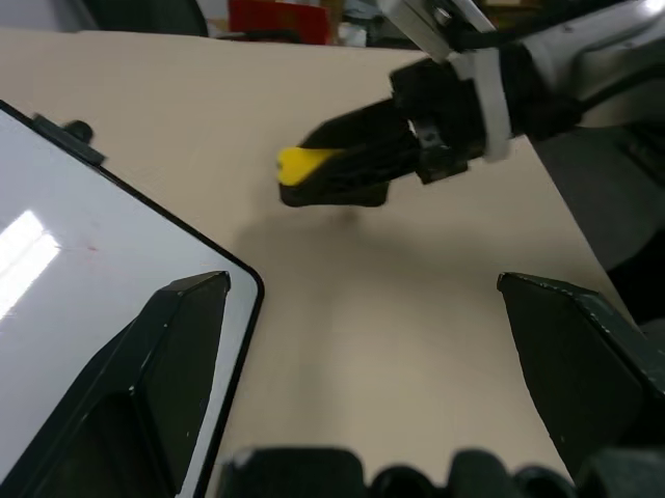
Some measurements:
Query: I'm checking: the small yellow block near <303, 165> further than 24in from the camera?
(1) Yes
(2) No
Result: 2
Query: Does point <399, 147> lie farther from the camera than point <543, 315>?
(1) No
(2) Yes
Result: 2
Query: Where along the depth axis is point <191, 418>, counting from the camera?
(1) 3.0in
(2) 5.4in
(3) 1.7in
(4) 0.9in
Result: 1
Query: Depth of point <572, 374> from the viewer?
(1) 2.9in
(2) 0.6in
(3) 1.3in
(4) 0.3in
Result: 1
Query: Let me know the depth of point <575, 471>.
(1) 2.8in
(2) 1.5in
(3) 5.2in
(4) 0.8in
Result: 1
